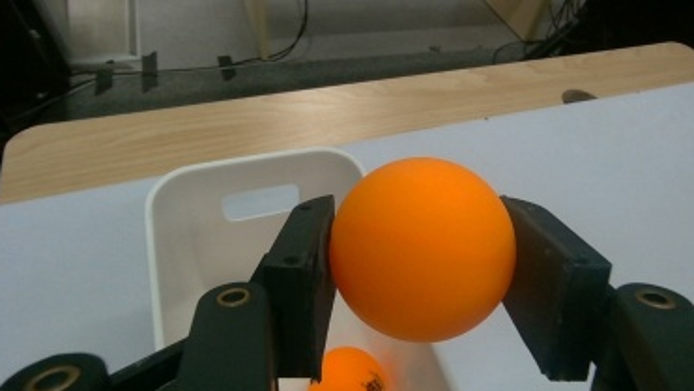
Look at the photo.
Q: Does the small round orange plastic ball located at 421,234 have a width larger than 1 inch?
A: yes
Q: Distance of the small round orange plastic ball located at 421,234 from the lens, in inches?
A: approx. 3.2 inches
